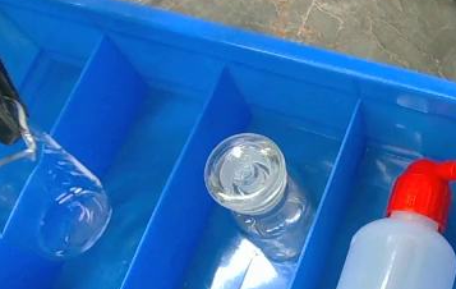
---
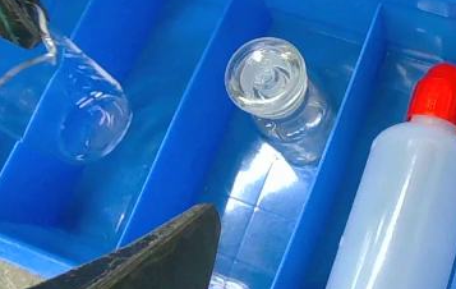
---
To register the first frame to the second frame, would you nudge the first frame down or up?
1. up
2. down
1
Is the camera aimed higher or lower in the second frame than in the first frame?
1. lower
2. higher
1
